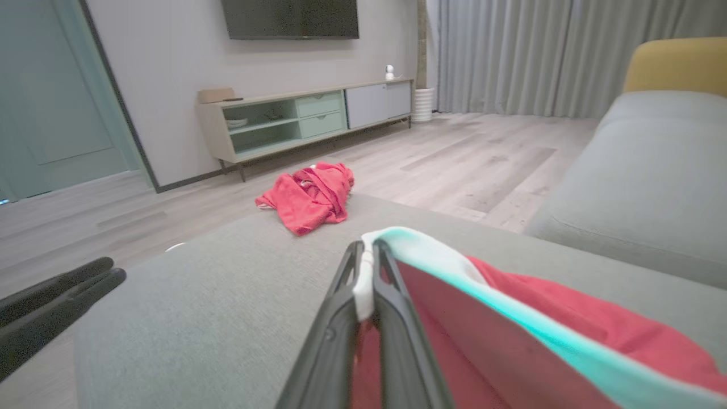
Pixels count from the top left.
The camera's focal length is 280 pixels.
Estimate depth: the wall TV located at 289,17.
Approx. 2.03 metres

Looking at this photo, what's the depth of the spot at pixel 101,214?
Approx. 1.66 metres

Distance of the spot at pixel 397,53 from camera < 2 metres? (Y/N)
N

